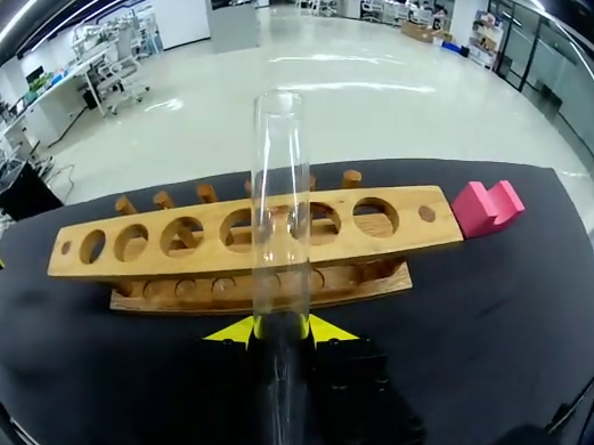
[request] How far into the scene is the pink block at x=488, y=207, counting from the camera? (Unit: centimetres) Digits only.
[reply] 17.0
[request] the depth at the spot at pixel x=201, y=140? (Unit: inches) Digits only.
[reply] 60.5
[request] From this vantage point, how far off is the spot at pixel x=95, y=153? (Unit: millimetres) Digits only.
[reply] 1544
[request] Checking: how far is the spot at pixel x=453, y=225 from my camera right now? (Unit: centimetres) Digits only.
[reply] 10.4
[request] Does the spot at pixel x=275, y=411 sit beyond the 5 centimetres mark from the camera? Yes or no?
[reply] yes
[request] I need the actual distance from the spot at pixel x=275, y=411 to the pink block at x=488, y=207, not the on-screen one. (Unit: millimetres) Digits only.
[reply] 227
